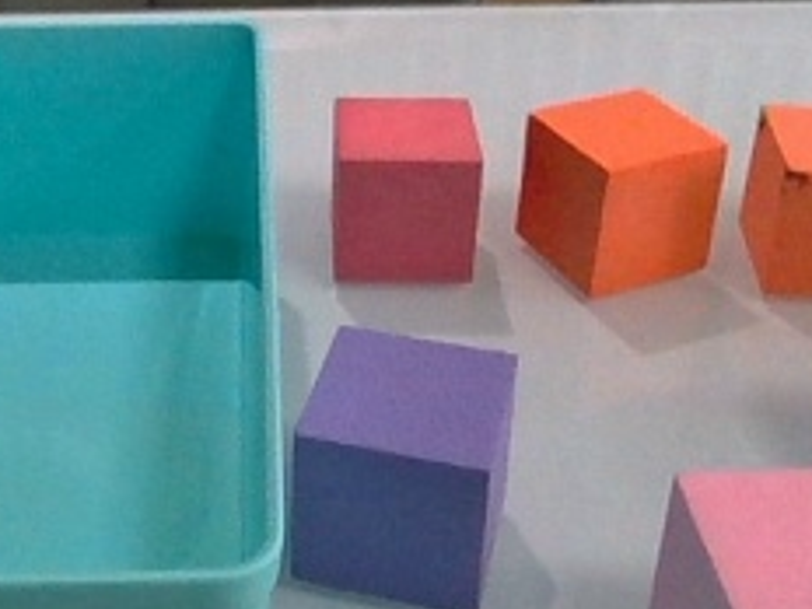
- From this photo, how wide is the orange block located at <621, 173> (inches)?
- about 3 in
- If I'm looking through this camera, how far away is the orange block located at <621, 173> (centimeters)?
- about 54 cm
